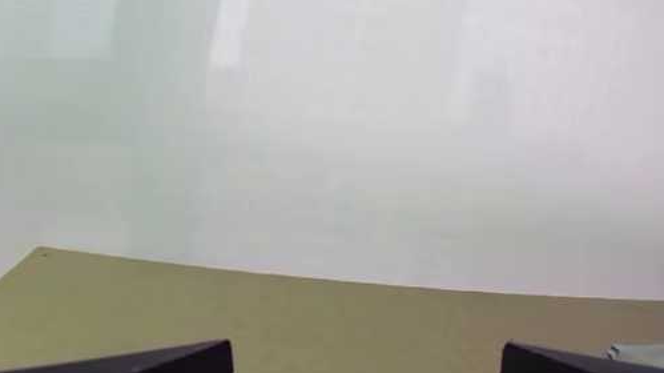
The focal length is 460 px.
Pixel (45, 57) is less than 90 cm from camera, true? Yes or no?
Yes.
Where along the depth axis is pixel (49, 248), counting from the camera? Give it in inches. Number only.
20.2
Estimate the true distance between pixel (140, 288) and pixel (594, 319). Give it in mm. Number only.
597
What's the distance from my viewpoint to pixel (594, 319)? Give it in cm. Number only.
56.2
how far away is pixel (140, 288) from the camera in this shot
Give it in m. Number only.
0.461
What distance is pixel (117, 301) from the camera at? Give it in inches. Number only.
16.7
